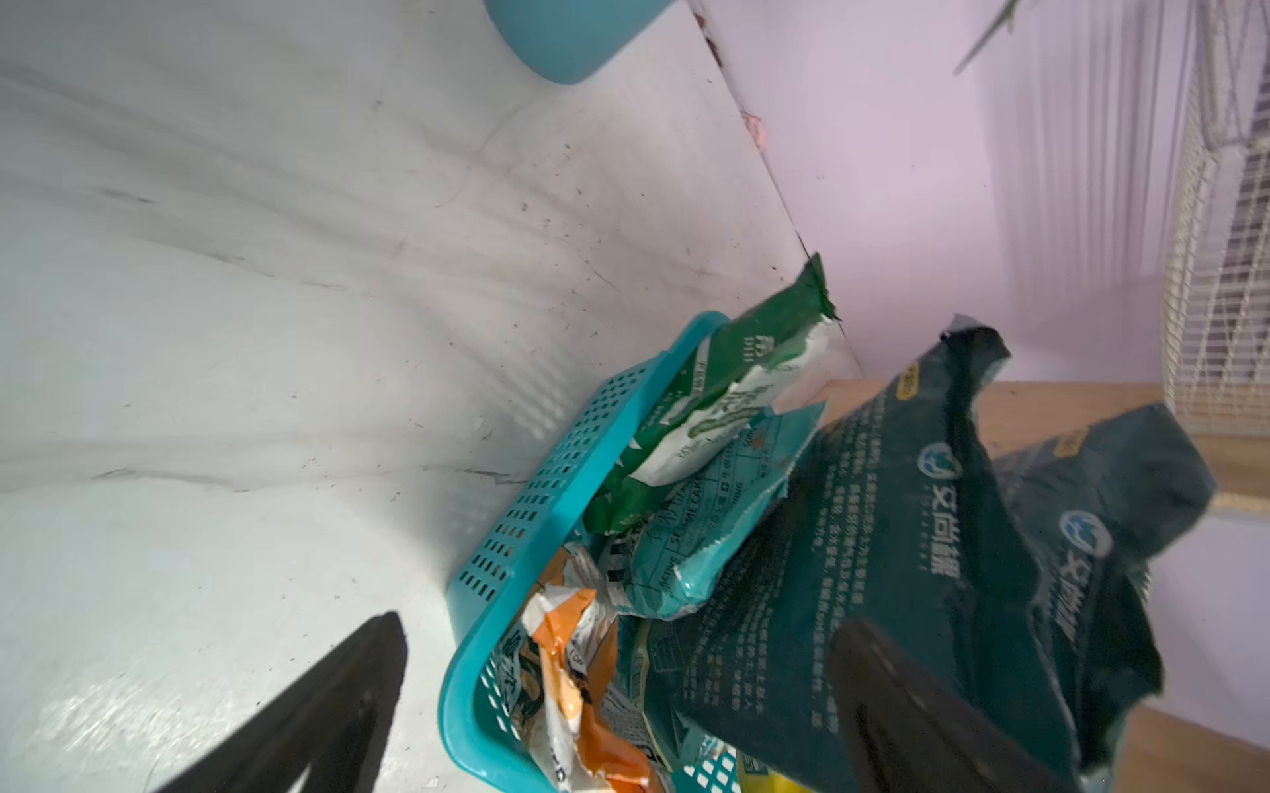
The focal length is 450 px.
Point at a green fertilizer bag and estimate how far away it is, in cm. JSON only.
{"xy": [738, 381], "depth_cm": 18.9}
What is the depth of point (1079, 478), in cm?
21.2
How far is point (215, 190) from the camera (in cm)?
20.2
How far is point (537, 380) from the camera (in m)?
0.320
